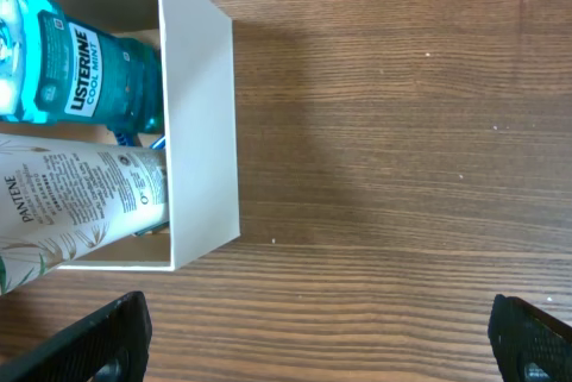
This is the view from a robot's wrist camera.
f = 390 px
Lining my fingers up with the Listerine bottle near (45, 71) takes a sideways move of 0.162 meters to the left.
From the end effector fingertips to the Pantene tube near (54, 196) it is 0.150 meters.
Along where the gripper points, the separation between its tips and the Listerine bottle near (45, 71) is 0.147 meters.
